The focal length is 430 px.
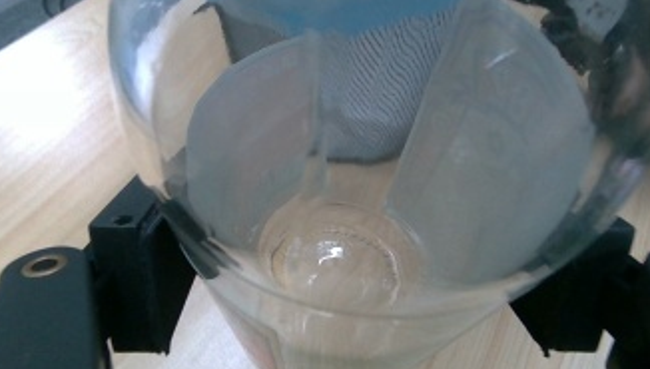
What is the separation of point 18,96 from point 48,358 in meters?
0.391

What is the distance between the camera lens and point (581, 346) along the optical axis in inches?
3.27

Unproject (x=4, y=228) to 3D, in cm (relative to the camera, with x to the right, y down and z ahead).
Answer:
(-22.1, 3.0, 29.1)

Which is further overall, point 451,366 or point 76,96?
point 76,96

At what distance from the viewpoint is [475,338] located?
0.270m

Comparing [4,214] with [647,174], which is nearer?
[4,214]

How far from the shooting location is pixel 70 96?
0.361 metres

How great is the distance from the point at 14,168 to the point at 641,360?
380mm

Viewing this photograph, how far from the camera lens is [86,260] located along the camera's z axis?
0.239ft

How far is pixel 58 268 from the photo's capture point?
70 millimetres

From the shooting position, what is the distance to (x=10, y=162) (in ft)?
1.053

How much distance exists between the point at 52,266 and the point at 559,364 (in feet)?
0.932

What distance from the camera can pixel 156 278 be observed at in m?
0.078

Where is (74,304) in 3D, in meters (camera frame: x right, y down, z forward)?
(-0.037, 0.018, 0.062)

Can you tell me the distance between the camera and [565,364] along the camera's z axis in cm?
26.3

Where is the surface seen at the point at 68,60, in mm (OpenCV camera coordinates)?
(-233, -112, 385)

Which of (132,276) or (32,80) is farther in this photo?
(32,80)

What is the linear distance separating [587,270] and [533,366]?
22.1 centimetres

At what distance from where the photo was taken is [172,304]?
0.085m

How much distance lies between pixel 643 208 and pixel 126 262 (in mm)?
374

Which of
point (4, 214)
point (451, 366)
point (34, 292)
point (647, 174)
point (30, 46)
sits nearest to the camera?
point (34, 292)

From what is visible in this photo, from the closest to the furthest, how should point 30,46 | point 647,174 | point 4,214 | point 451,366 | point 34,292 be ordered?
1. point 34,292
2. point 451,366
3. point 4,214
4. point 647,174
5. point 30,46

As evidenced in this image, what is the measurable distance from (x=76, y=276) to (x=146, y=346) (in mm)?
20
